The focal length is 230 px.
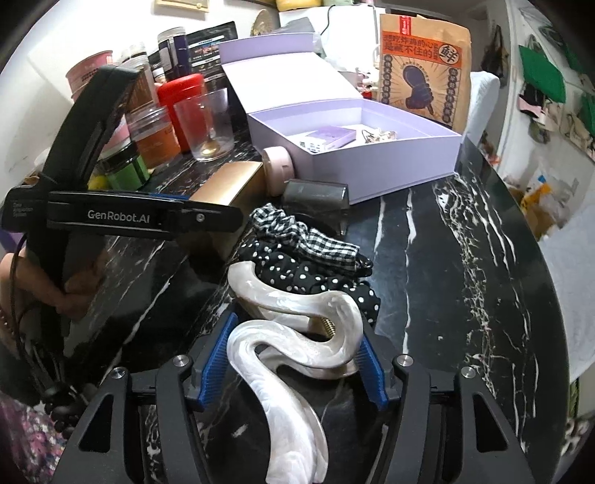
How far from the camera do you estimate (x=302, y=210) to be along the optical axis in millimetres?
154

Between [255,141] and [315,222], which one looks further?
[255,141]

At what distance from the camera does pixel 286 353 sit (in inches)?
3.75

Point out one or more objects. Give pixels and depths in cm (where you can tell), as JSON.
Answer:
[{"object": "dark grey case", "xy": [316, 197], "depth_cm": 15.1}, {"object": "orange bag", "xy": [424, 67]}, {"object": "red-lidded tub", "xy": [182, 101]}]

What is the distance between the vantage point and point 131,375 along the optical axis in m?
0.063

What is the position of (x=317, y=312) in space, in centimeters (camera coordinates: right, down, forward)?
(1.1, 2.6, 10.1)

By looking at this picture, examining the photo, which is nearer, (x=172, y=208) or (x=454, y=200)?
(x=172, y=208)

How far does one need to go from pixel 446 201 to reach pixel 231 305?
0.233 metres

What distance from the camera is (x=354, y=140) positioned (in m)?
0.312

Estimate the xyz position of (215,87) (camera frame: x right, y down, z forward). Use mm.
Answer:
(-171, -366, 385)

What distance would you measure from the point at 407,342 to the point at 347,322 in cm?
5.6

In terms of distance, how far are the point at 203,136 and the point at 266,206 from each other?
0.722ft

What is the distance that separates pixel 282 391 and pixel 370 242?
13.1cm

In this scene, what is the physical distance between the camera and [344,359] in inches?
3.52

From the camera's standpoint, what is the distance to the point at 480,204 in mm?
197

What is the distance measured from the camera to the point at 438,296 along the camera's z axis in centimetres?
13.4

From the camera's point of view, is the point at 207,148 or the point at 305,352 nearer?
the point at 305,352

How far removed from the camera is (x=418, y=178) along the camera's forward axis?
22.0cm
